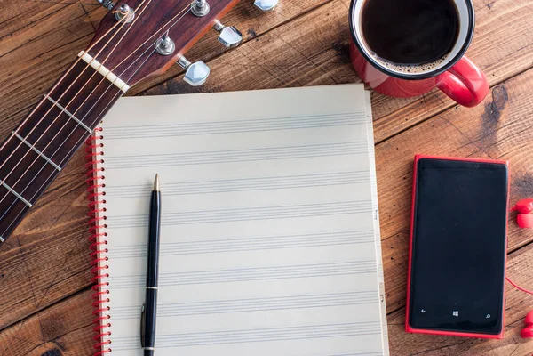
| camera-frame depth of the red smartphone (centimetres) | 58.0 |
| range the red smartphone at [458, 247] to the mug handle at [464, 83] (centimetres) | 11.9 |
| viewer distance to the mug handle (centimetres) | 54.8 |
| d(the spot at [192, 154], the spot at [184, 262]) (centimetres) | 7.8 |
